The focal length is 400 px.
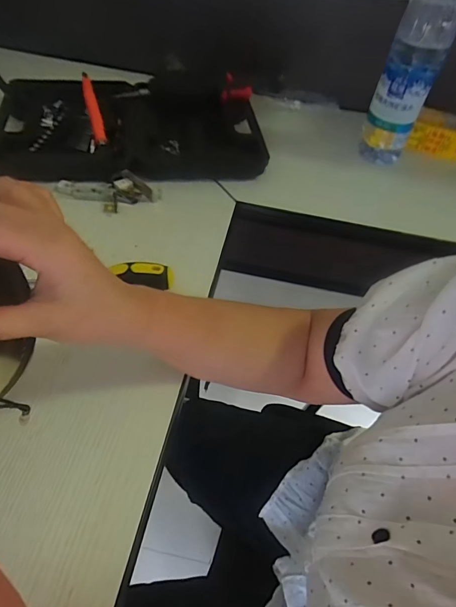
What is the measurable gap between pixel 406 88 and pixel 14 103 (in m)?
0.514

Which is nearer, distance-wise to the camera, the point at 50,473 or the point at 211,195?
the point at 50,473

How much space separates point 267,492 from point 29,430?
328 mm

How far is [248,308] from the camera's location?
1.175 ft

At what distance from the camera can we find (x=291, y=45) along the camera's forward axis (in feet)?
2.028

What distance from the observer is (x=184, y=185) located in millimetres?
518

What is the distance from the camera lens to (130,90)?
0.587 m

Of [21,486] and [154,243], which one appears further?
[154,243]

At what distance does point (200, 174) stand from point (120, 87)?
0.650 ft

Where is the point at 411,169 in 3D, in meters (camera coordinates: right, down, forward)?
(0.262, -0.188, 0.598)

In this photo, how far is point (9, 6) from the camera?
0.663 meters

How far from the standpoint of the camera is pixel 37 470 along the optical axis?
0.272 m

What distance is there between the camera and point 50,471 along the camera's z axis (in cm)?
27.3

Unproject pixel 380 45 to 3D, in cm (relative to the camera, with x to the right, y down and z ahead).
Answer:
(21.9, -36.8, 61.7)

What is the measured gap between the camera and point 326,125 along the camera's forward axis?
0.650 m

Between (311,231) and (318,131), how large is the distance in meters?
0.205

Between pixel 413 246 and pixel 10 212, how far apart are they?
44.9cm

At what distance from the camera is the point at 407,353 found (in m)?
0.291

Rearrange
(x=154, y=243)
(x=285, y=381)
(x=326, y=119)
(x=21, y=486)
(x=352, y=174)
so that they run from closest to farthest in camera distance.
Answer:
(x=21, y=486) → (x=285, y=381) → (x=154, y=243) → (x=352, y=174) → (x=326, y=119)

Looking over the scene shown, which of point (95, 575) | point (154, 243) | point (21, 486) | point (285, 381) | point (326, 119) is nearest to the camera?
point (95, 575)

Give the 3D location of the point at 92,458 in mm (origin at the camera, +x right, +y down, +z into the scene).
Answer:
(-101, 116, 285)

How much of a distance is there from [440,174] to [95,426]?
57.6cm

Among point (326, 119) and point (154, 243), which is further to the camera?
point (326, 119)
